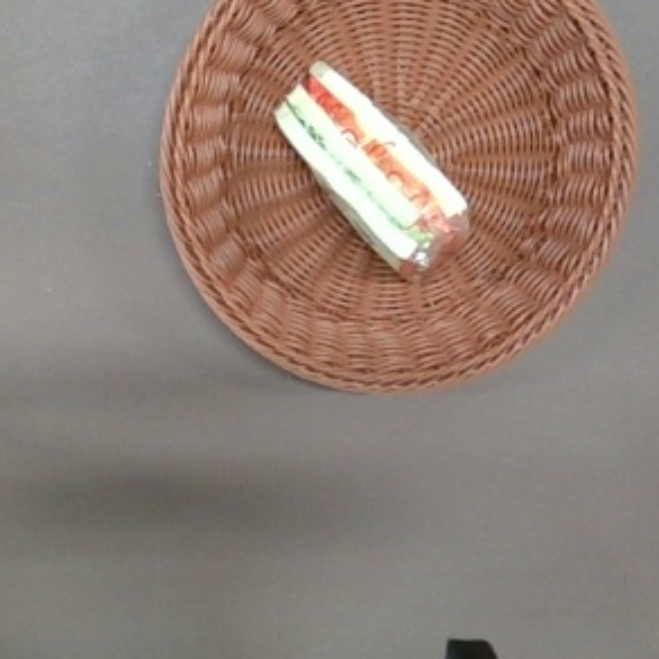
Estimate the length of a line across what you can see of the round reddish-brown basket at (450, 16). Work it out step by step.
True size ≈ 29.0 cm
Opposite edges: (163, 147), (635, 147)
Size in the image = 635 - 163 = 472 px
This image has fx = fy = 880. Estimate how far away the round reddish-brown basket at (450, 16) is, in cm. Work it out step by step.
Distance from the camera = focal length * true size / size in the image = 880 * 29.0 / 472 = 54.1 cm
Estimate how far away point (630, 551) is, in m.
0.663
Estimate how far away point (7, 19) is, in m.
0.569
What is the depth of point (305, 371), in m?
0.572
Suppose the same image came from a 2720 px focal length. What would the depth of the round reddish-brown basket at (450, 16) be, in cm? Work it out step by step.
Distance from the camera = focal length * true size / size in the image = 2720 * 29.0 / 472 = 167.1 cm
